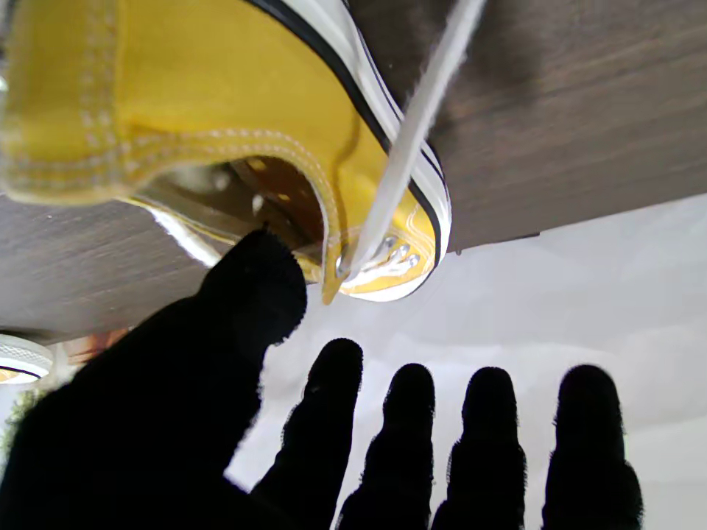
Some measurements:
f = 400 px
Operator: Camera distance of pixel column 530, row 417?
Options: 86.2 cm | 28.9 cm | 41.6 cm | 59.9 cm
Robot: 28.9 cm
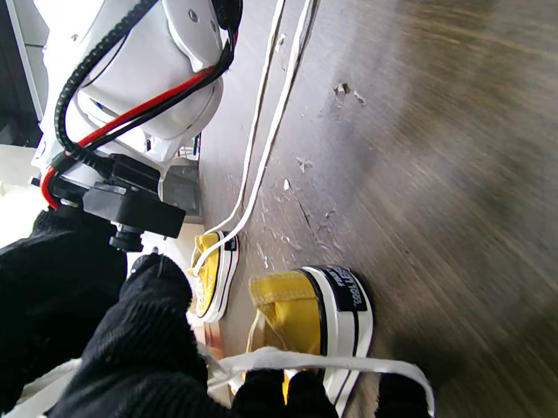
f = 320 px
Operator: Camera distance of pixel column 492, row 54?
Options: 5.9 cm | 23.5 cm | 11.8 cm
Robot: 11.8 cm
